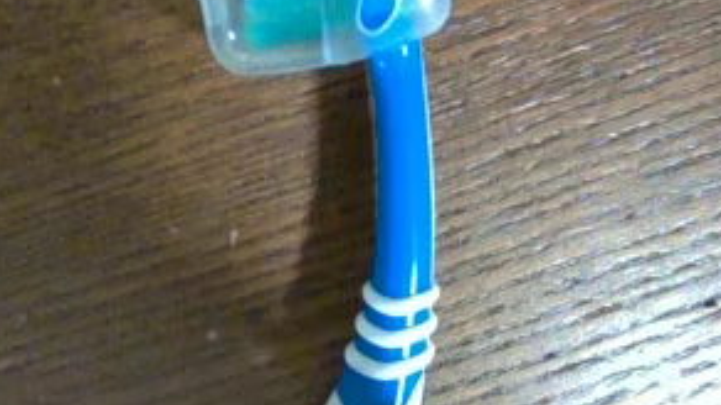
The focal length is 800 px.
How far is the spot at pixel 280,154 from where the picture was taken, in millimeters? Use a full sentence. The estimated depth of the spot at pixel 280,154 from the camera is 91 millimeters.
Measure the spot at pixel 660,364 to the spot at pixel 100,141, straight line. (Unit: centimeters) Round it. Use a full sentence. Measured point to point, the spot at pixel 660,364 and the spot at pixel 100,141 are 7 centimeters apart.
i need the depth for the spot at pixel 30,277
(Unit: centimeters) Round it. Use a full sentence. Looking through the camera, the spot at pixel 30,277 is about 9 centimeters away.
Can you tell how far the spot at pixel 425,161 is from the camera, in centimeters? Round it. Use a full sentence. Measured from the camera, the spot at pixel 425,161 is 9 centimeters away.
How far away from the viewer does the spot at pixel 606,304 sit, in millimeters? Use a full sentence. Seen from the camera, the spot at pixel 606,304 lies at a depth of 99 millimeters.
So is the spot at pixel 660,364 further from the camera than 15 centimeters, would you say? no
